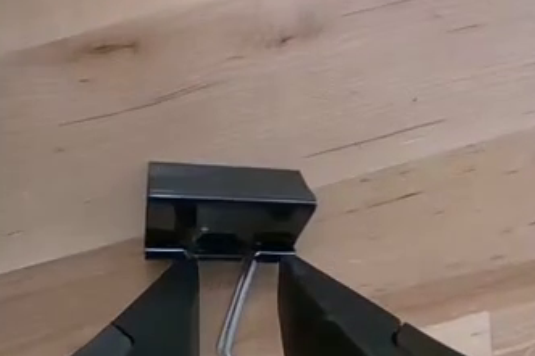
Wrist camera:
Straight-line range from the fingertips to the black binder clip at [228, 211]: 0.6 in.
